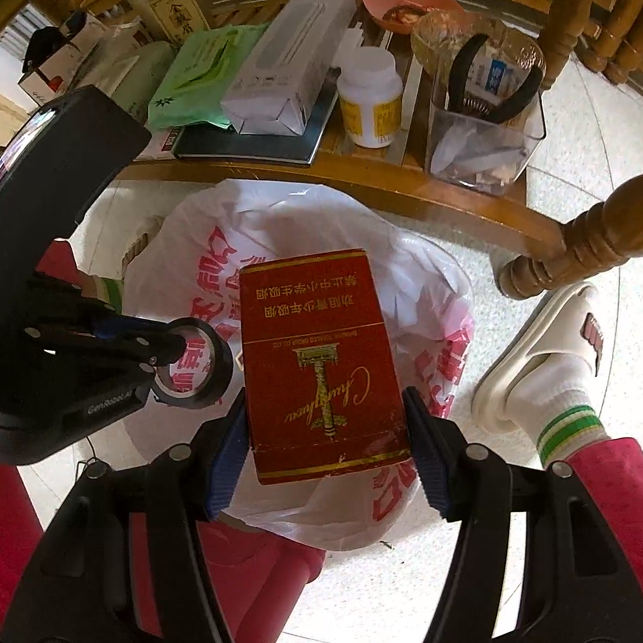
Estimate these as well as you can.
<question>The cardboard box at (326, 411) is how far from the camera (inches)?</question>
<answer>3.9 inches.</answer>
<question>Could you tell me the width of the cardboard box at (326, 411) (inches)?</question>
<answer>2.1 inches.</answer>
